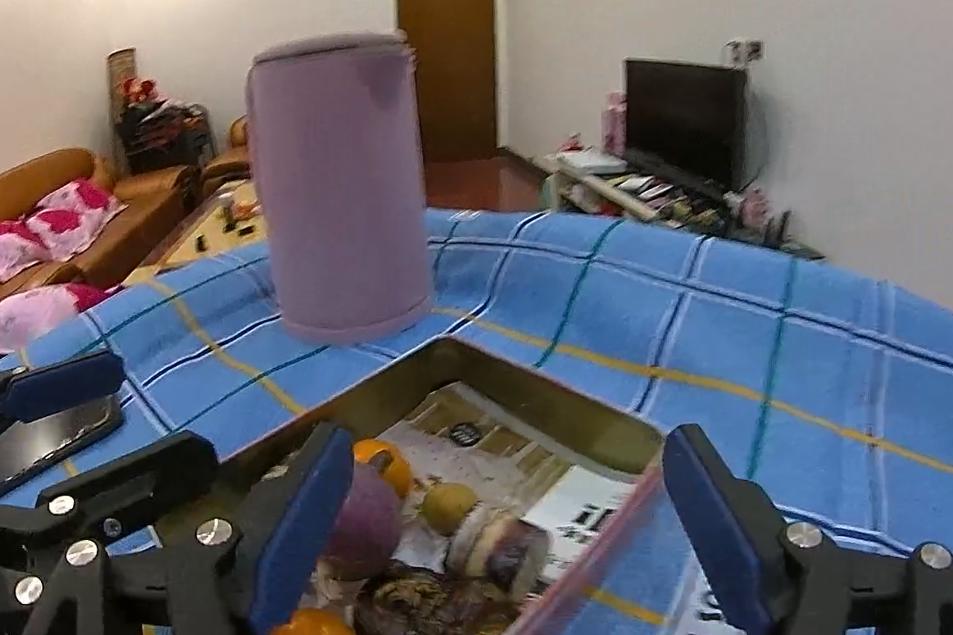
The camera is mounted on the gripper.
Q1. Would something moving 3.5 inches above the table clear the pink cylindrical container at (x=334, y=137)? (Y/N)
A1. N

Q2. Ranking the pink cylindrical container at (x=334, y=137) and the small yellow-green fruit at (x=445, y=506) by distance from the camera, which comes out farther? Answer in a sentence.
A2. The pink cylindrical container lies farther out.

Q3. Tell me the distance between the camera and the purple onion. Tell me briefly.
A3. Around 6.4 inches.

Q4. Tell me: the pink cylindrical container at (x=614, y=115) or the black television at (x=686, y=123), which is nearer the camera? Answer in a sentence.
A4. That would be the black television.

